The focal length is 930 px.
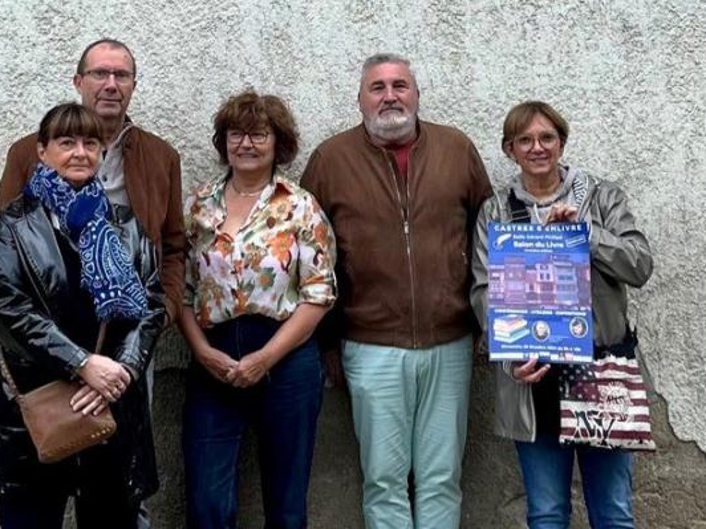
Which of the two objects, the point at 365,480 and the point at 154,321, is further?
the point at 365,480

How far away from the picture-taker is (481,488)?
3.98 metres

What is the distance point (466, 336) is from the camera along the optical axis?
12.0ft

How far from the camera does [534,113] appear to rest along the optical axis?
3424 mm

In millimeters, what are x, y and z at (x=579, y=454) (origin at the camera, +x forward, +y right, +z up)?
(3292, 785, -659)

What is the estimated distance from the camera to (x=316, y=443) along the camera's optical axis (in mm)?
3927

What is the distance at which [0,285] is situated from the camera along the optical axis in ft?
8.94

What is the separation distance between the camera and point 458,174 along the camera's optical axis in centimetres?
365

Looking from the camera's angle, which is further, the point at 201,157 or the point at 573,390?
the point at 201,157

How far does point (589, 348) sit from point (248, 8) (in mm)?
1947

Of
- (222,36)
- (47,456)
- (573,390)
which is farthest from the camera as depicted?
(222,36)

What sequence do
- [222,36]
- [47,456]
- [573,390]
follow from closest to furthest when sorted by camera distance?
[47,456] < [573,390] < [222,36]

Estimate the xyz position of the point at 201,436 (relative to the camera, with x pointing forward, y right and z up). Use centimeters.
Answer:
(341, -56, -63)

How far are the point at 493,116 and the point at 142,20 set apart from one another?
4.96 feet

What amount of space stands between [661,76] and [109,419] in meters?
2.66

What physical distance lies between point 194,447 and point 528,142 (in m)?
1.65

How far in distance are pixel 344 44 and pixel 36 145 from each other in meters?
1.36

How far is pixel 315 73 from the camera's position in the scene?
3.90 m

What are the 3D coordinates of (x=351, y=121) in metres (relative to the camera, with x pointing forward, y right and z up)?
(3.95, -0.01, 0.61)

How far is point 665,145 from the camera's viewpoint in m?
3.96

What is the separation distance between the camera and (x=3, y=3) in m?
3.67

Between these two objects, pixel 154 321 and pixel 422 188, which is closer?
pixel 154 321

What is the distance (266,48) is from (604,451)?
207 cm
